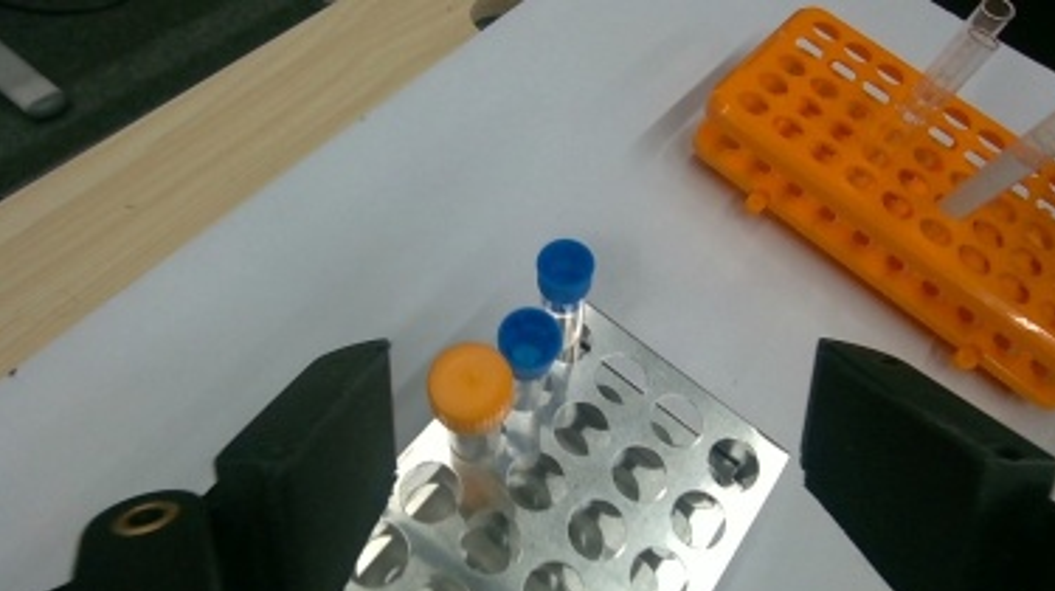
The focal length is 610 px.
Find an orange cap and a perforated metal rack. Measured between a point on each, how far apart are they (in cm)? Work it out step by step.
Orange cap: pixel (468, 384), depth ≈ 14.6 cm
Perforated metal rack: pixel (538, 569), depth ≈ 18.1 cm
Offset in the image plane ≈ 6.0 cm
Depth offset = 18.1 - 14.6 = 3.5 cm
Straight-line distance = √(offset in the image plane² + depth offset²) = √(6.0² + 3.5²) = 6.9 cm
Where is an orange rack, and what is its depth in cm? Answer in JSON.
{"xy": [1017, 274], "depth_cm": 29.9}
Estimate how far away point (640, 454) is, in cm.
20.1
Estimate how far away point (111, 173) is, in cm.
31.9
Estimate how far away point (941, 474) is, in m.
0.072
